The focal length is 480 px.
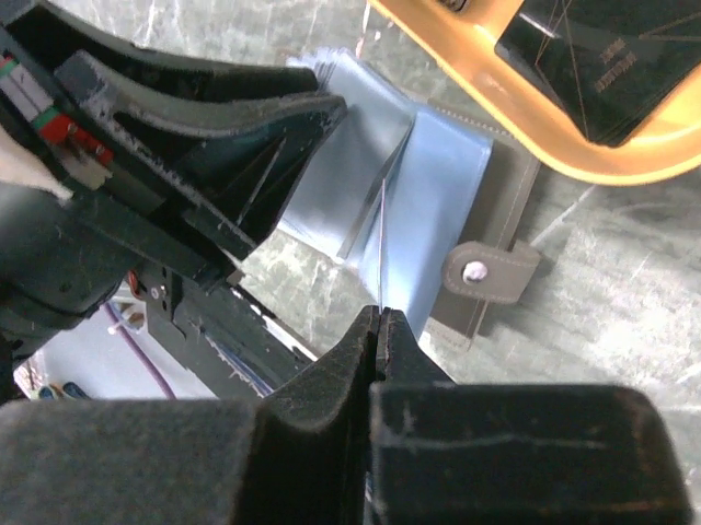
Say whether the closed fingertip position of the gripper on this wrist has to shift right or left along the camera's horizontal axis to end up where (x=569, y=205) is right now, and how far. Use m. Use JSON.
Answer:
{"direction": "right", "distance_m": 0.076}

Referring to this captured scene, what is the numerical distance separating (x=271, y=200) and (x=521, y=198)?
0.360 feet

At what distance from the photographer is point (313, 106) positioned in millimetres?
204

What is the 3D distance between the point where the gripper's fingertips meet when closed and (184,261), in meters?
0.080

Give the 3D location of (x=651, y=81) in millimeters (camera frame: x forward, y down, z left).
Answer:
(143, -59, -98)

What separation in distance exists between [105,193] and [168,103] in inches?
1.30

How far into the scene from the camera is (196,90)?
0.632 ft

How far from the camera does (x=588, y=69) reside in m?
0.154

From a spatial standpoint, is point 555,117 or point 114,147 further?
point 555,117

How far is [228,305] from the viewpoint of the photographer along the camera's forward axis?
0.377 meters

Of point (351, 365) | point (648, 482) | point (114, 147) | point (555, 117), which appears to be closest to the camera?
point (648, 482)

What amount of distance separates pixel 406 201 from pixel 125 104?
0.115 m

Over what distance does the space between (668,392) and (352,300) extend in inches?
6.58

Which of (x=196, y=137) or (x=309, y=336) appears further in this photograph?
(x=309, y=336)

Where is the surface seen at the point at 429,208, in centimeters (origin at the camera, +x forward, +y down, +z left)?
(20.1, -2.3, -3.4)

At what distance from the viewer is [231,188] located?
19.6 cm

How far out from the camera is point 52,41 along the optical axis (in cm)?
15.3

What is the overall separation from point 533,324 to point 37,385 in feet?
3.048

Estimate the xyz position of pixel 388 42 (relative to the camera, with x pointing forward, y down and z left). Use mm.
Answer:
(216, -101, -18)

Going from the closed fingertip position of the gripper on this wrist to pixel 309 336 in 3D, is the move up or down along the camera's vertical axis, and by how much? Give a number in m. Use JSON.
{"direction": "down", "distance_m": 0.031}

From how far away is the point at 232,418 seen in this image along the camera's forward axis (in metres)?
0.034

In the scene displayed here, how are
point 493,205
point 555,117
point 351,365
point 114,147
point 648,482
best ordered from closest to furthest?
1. point 648,482
2. point 351,365
3. point 114,147
4. point 555,117
5. point 493,205

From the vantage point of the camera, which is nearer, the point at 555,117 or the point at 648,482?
the point at 648,482

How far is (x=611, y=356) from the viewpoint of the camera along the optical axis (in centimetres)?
18.6

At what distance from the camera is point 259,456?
37mm

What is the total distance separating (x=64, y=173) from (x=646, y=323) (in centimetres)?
20.0

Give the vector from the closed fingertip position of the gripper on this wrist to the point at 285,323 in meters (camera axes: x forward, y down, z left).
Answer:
(0.185, 0.024, 0.055)
